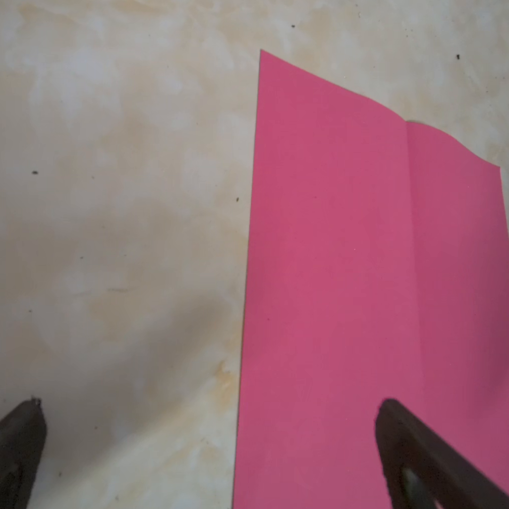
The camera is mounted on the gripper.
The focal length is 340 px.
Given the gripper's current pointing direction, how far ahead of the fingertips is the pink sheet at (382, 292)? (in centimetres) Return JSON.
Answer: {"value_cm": 7.6}
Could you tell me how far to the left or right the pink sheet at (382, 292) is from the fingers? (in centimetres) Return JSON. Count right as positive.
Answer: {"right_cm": 8.6}
